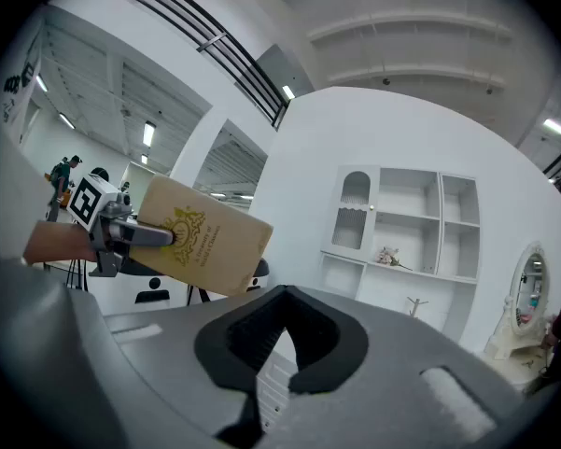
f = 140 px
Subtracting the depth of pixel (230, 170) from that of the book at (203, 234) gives -2806 millimetres.
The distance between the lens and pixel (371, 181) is 769 millimetres.
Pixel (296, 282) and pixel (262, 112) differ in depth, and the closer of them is pixel (296, 282).
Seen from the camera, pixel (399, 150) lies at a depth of 874 millimetres.
